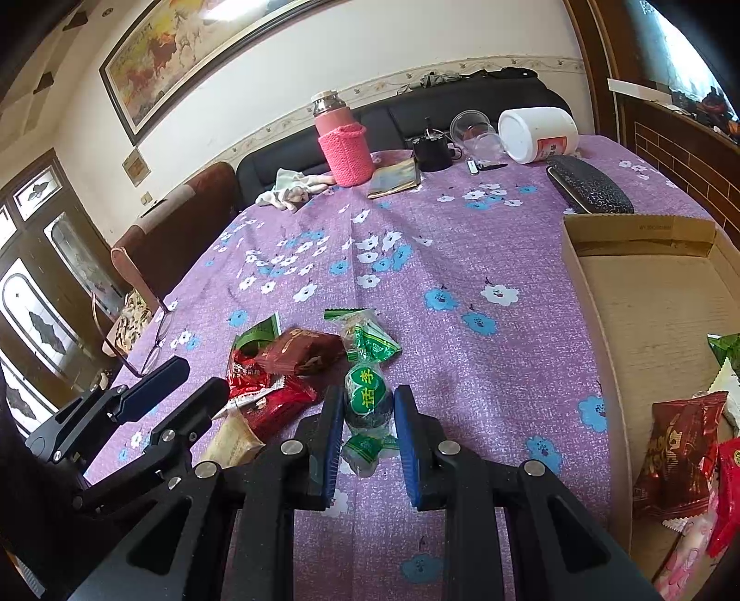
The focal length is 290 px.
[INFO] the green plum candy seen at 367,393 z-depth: 11.4 cm
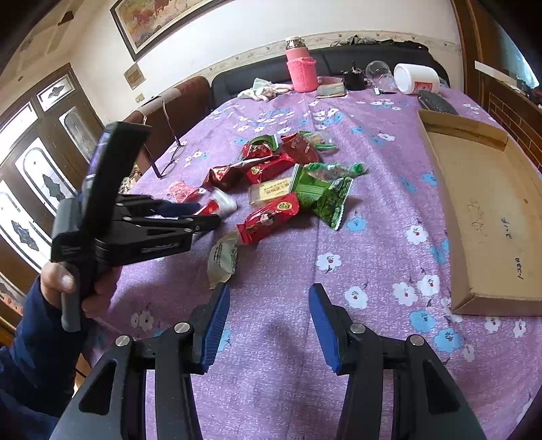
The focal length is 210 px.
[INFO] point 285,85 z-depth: 53.7 cm
